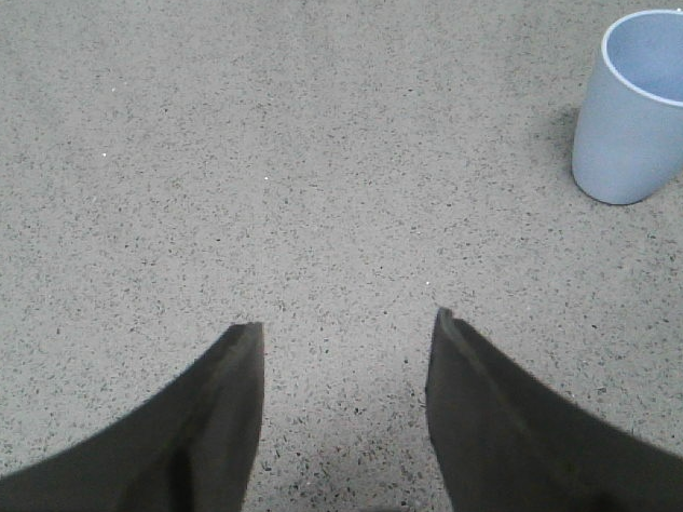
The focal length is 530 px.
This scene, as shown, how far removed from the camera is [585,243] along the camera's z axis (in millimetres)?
349

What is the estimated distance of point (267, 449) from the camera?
301mm

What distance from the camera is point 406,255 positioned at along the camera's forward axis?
0.355 meters

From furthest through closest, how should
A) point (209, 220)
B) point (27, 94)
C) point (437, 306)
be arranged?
1. point (27, 94)
2. point (209, 220)
3. point (437, 306)

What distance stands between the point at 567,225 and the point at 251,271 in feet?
0.704

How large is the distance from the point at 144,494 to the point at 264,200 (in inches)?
13.05

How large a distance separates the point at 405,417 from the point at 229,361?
224mm

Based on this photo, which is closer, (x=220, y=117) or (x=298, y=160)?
(x=298, y=160)

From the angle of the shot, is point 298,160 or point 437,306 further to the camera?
point 298,160

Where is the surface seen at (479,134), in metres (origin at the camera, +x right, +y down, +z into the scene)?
(0.106, -0.093, 0.403)

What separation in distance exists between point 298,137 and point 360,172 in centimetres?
6.2

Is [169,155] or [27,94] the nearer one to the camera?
[169,155]

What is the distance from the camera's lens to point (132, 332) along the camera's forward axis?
34.4 cm

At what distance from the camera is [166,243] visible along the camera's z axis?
0.376 metres

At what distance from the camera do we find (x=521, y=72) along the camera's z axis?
43.2 cm

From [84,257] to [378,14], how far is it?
330 mm

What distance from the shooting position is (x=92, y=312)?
35.3 centimetres

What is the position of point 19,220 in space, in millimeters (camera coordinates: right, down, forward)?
(-239, -26, 396)

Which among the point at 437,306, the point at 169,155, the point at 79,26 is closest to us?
the point at 437,306

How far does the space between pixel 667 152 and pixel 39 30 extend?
1.803 ft

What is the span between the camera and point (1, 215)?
401mm

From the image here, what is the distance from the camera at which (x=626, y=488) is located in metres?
0.062

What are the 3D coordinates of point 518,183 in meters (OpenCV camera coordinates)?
(0.126, -0.052, 0.377)
